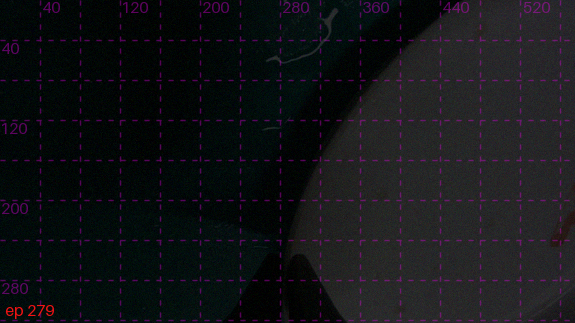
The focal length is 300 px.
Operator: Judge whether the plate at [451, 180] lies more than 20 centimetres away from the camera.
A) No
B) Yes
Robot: A) No
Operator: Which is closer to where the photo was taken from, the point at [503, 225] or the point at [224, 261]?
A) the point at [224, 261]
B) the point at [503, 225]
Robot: A) the point at [224, 261]
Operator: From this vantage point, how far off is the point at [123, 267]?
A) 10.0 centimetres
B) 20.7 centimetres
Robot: A) 10.0 centimetres
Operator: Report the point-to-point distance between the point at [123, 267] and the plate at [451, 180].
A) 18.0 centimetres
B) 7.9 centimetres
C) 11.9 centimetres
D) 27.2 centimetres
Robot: C) 11.9 centimetres
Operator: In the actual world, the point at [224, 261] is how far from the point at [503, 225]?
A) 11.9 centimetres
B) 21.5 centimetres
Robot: A) 11.9 centimetres
